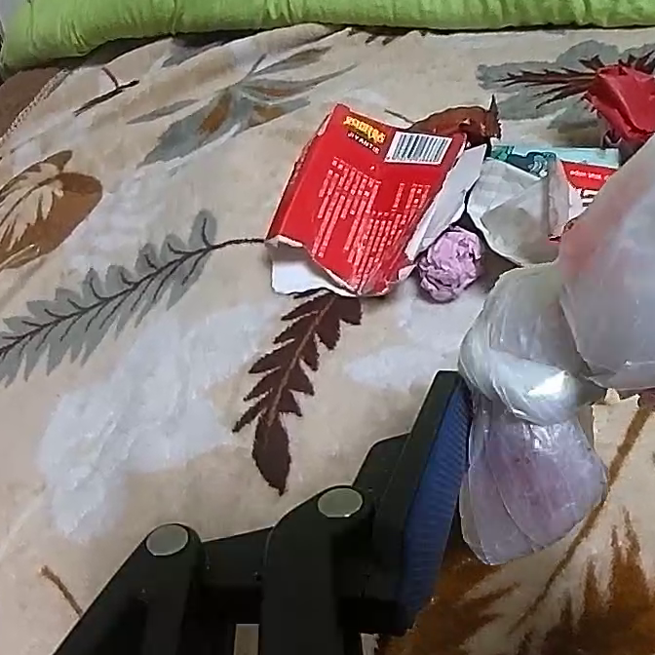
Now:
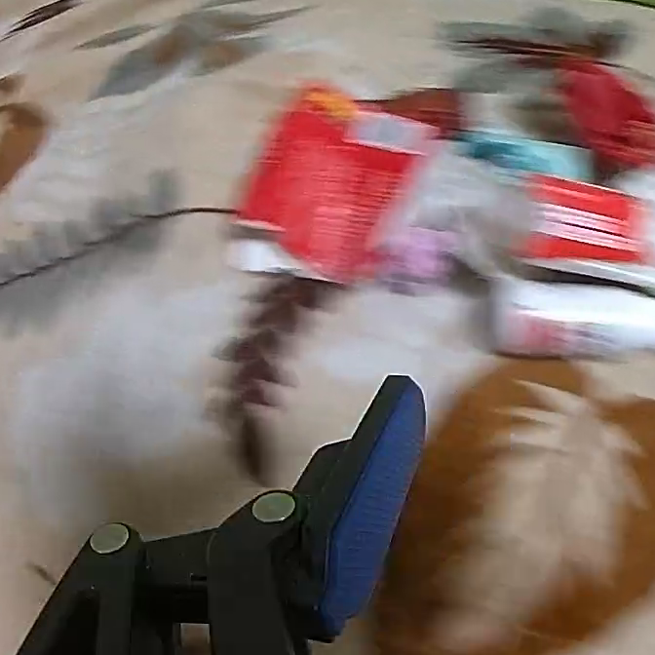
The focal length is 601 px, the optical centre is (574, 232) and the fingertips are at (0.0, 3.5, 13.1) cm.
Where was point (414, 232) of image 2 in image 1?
[446, 238]
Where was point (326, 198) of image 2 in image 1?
[357, 215]
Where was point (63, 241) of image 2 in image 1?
[111, 282]
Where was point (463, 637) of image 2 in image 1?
out of view
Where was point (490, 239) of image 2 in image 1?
[525, 236]
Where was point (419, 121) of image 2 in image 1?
[450, 135]
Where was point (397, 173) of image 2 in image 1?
[428, 185]
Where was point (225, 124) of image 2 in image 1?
[263, 166]
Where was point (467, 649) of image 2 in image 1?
out of view
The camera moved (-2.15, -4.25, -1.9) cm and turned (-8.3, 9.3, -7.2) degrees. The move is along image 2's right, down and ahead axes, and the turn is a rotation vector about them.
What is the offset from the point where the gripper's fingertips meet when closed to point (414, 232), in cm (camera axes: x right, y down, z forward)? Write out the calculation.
Match in image 1: (446, 238)
Lens distortion: small
Corrected for the turn = (446, 238) rotated by (8.3, -9.3, 7.2) degrees = (343, 125)
Shift in y = 125 - 232 = -107 px
Pixels from centre = 125 - 232 = -107 px
Depth = (focal length * move down - pixels from centre * move ahead) / shift = (601 * (-4.25) - (-107) * (-1.9)) / (-107) = (-2554.25 - 203.3) / (-107) = -2757.55 / (-107) = 25.8 cm
Right of the camera: about -7.0 cm
Down from the camera: about 0.0 cm
From the fingertips = (right, down, depth) - fingertips = (-7.0, 0.0, 25.8) - (0.0, 3.5, 13.1) = (-7.0, -3.5, 12.7) cm
Between the fingers? no
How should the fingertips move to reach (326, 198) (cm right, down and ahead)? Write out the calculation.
Match in image 1: (357, 215)
Lens distortion: noticeable, but triangulation still works here
Corrected for the turn = (357, 215) rotated by (8.3, -9.3, 7.2) degrees = (244, 86)
Shift in y = 86 - 198 = -112 px
Pixels from centre = 86 - 232 = -146 px
Depth = (focal length * move down - pixels from centre * move ahead) / shift = (601 * (-4.25) - (-146) * (-1.9)) / (-112) = (-2554.25 - 277.4) / (-112) = -2831.65 / (-112) = 25.3 cm
Right of the camera: about -11.1 cm
Down from the camera: about -1.5 cm
From the fingertips = (right, down, depth) - fingertips = (-11.1, -1.5, 25.3) - (0.0, 3.5, 13.1) = (-11.1, -5.0, 12.2) cm
Between the fingers? no
